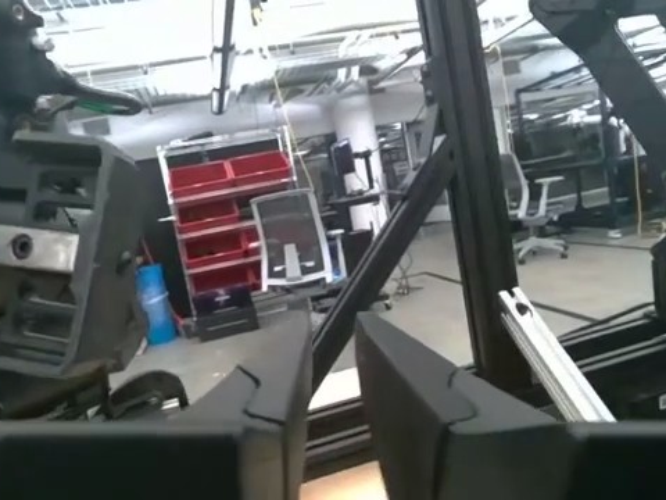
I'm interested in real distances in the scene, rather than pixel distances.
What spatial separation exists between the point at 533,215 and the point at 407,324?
208.1 cm

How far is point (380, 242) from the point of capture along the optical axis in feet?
1.16

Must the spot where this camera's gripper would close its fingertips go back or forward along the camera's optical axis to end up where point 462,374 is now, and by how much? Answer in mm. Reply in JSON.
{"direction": "back", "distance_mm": 35}

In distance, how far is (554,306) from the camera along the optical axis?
3065 mm

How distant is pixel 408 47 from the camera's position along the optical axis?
4432 millimetres

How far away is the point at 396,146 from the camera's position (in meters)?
4.43

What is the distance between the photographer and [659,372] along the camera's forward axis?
0.41m

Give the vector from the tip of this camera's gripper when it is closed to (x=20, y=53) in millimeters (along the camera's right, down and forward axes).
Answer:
(-125, -99, 58)

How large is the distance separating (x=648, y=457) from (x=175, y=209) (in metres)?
3.75

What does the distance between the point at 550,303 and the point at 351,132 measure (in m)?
2.31

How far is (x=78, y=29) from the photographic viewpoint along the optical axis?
328.4 centimetres

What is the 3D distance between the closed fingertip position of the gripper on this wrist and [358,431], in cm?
28.1

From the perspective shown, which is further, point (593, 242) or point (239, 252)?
point (593, 242)

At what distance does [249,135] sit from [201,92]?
60.8cm

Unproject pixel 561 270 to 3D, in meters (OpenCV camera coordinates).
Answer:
(1.870, 0.166, 3.864)

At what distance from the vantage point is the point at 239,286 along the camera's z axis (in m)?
3.55

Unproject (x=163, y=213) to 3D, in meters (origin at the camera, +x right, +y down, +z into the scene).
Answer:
(-1.397, -0.303, 3.574)

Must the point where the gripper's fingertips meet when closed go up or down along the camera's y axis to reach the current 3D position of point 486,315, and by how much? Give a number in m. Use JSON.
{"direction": "down", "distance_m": 0.033}

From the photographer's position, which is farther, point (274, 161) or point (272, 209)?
point (274, 161)

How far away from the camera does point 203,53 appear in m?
3.92

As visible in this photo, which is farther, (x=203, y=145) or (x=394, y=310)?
(x=203, y=145)

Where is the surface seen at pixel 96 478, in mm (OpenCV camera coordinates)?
(-20, 19, 35)

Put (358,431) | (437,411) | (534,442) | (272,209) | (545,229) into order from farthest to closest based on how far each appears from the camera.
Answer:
(545,229), (272,209), (358,431), (437,411), (534,442)

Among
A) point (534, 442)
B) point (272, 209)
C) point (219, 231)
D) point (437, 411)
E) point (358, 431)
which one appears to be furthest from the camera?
point (219, 231)

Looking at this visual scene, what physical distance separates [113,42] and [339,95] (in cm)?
202.9

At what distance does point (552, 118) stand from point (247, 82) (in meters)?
2.94

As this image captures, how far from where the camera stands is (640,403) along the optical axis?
40.2cm
